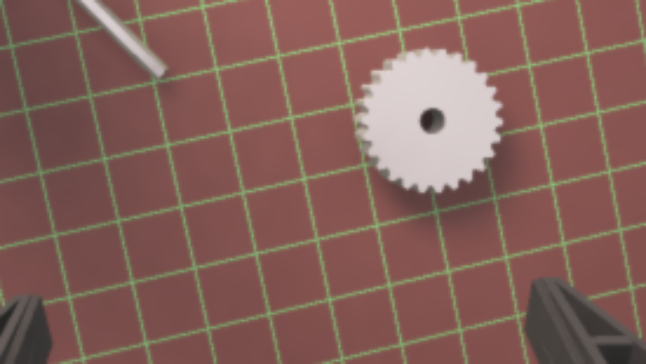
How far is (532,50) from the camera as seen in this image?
0.749 ft

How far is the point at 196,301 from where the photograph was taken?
219 mm

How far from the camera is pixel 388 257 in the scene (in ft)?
0.750

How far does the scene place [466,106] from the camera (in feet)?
0.708

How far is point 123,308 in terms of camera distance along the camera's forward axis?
0.215m
